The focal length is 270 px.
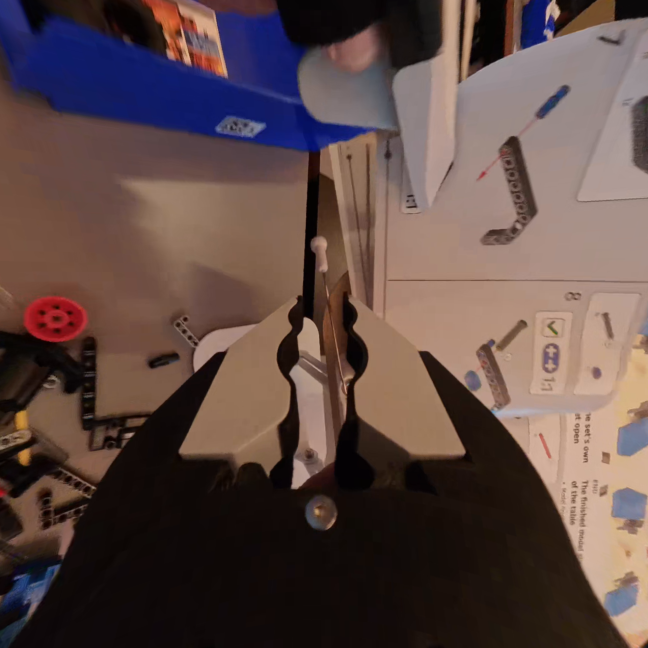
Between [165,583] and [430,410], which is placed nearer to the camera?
[165,583]

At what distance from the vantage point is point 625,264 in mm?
119

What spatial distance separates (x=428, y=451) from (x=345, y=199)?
152 mm

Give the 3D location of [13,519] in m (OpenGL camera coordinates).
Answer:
(-0.207, -0.130, -0.181)

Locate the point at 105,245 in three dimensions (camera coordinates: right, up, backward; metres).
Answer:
(-0.173, 0.062, -0.215)

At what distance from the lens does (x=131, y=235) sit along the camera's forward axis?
0.745 ft

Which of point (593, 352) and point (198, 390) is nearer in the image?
point (198, 390)

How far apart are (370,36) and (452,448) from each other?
120 millimetres

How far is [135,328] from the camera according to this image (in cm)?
23.2

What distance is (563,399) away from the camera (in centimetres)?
14.5

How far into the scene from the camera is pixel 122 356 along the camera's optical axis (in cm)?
22.6

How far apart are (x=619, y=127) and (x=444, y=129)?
6.7cm

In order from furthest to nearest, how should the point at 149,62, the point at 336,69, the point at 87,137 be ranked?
1. the point at 87,137
2. the point at 149,62
3. the point at 336,69

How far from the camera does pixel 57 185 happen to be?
0.196m

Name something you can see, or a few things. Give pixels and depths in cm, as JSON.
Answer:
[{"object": "blue bin", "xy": [140, 87], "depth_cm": 17.5}, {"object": "booklet", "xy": [491, 252], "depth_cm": 13.2}, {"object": "red wheel", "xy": [55, 318], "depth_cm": 18.9}]

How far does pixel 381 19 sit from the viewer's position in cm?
7.8

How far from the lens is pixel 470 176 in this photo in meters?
0.123

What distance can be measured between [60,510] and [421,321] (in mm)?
287
